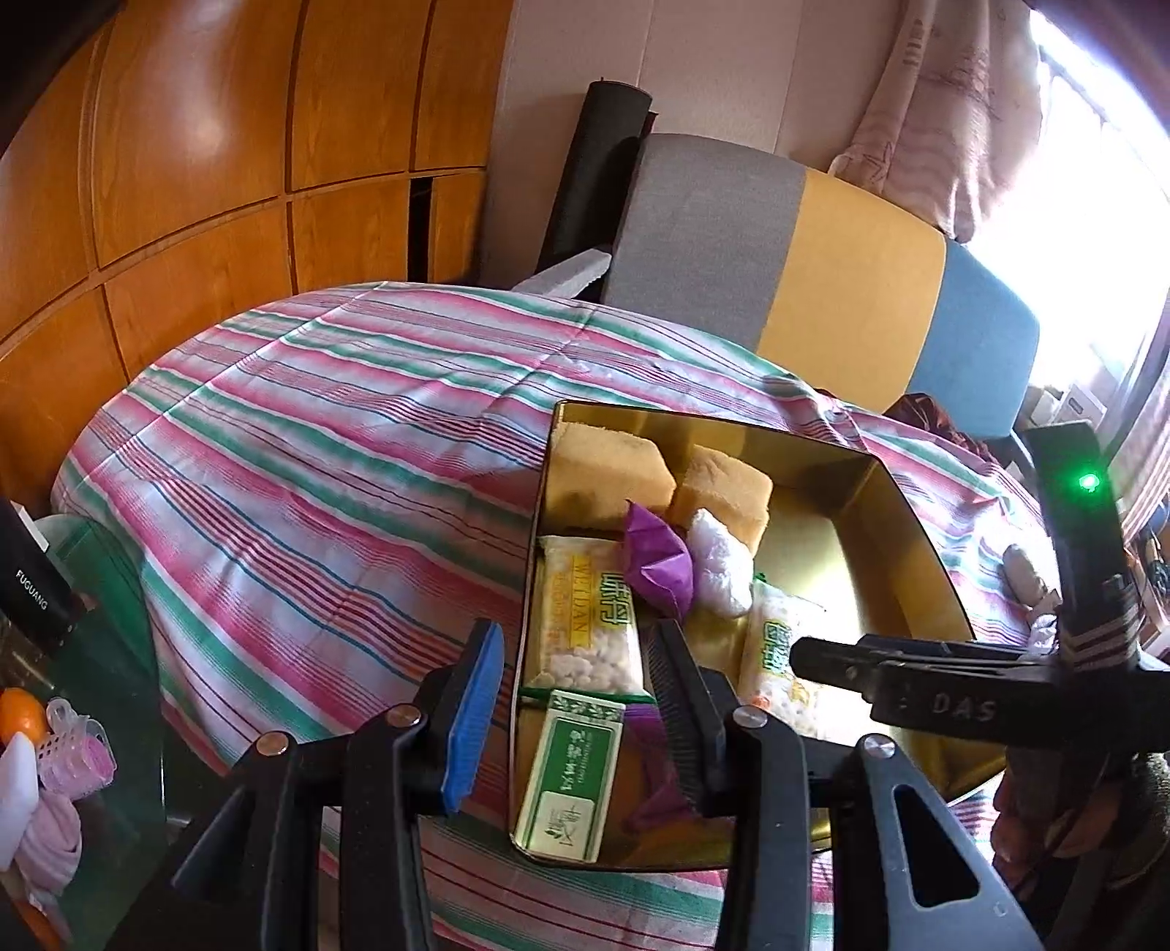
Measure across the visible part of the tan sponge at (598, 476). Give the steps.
Physical size ≈ 7.6 cm
Opposite edges: (547, 476), (671, 476)
Size in pixels = 671 - 547 = 124 px
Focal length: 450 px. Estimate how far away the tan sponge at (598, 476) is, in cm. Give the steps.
Distance from the camera = focal length * physical size / size in pixels = 450 * 7.6 / 124 = 27.6 cm
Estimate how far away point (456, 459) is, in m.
0.32
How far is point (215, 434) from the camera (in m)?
0.30
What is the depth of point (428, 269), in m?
0.99
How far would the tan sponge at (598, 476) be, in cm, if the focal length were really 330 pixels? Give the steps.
Distance from the camera = focal length * physical size / size in pixels = 330 * 7.6 / 124 = 20.2 cm
